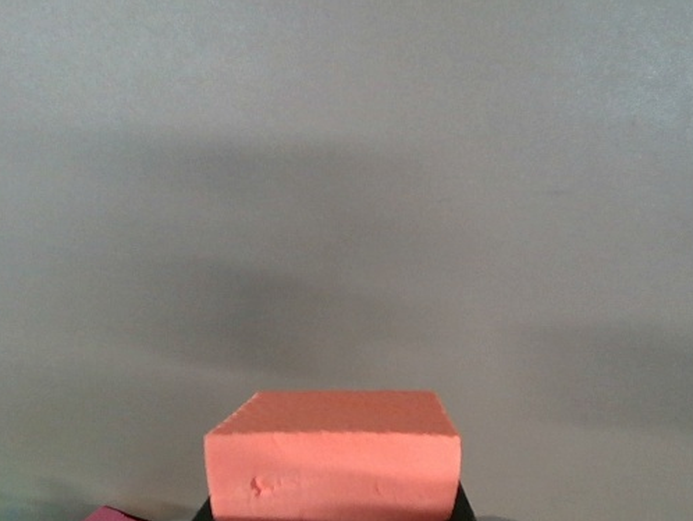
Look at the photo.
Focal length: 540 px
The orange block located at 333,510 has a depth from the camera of 119 millimeters.
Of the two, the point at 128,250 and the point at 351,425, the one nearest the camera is the point at 351,425.
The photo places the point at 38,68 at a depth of 375 millimeters.
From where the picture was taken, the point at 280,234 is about 362 millimeters away.
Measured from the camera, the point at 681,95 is 285 millimeters away.
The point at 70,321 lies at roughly 422 millimeters from the camera.
